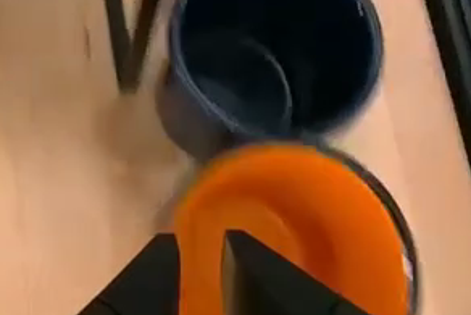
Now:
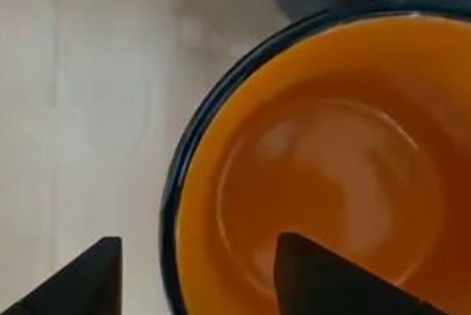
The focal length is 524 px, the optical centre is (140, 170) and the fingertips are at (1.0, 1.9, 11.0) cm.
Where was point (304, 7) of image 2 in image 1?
[191, 141]
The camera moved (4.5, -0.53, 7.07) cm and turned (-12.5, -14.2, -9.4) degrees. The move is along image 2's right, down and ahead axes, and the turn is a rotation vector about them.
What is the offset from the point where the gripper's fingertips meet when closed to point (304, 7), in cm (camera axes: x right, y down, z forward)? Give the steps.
In image 1: (191, 141)
Lens distortion: small
Without the rotation = (191, 141) rotated by (12.5, 14.2, 9.4) degrees = (347, 39)
Shift in x = 347 - 304 = 43 px
Pixels from centre = 347 - 140 = 207 px
Depth = (focal length * move right - pixels from centre * move ahead) / shift = (524 * 4.5 - 207 * 7.07) / 43 = (2358 - 1463.49) / 43 = 894.51 / 43 = 20.8 cm
Right of the camera = (x - centre x) * depth / focal length = (304 - 140) * 20.8 / 524 = 6.5 cm
Down from the camera = (y - centre y) * depth / focal length = (7 - 170) * 20.8 / 524 = -6.5 cm
Offset = (right, down, depth) - fingertips = (6.5, -6.5, 20.8) - (1.0, 1.9, 11.0) = (5.5, -8.4, 9.8) cm
Between the fingers? no
